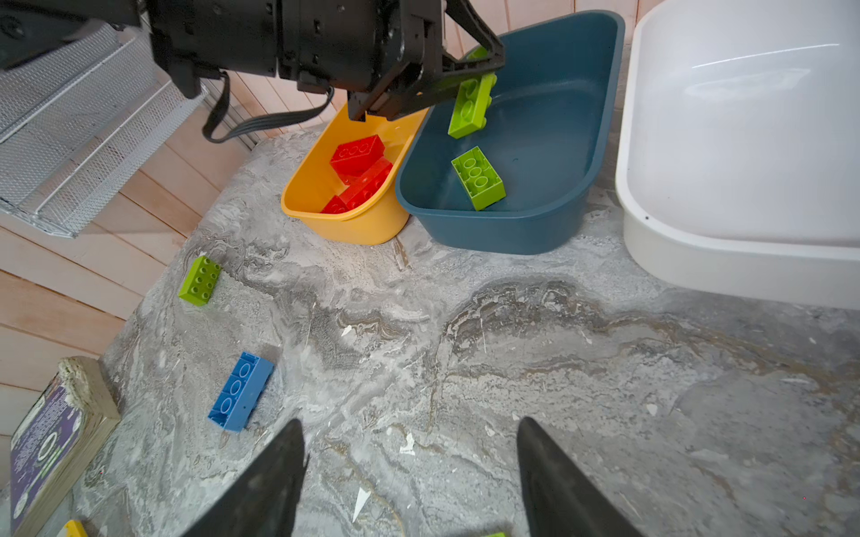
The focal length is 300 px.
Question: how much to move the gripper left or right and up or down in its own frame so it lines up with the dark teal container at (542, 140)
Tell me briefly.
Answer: It's 137 millimeters to the right and 55 millimeters up.

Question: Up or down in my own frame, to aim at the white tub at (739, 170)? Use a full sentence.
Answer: Shift up, then it points at the white tub at (739, 170).

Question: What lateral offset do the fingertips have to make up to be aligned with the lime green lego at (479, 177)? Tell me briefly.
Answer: Probably 64 millimeters to the right.

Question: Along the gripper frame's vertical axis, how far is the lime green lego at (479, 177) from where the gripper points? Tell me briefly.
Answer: It's 27 millimeters up in the gripper's frame.

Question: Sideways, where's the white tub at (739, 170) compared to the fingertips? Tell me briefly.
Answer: 242 millimeters to the right, more or less.

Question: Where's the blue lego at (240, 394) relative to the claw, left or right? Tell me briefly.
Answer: Going by the photo, left.

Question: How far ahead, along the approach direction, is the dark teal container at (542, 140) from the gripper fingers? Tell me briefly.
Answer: 283 millimeters forward.

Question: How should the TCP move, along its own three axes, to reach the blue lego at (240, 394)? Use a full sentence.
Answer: Move 170 millimeters to the left, 150 millimeters down and 146 millimeters forward.

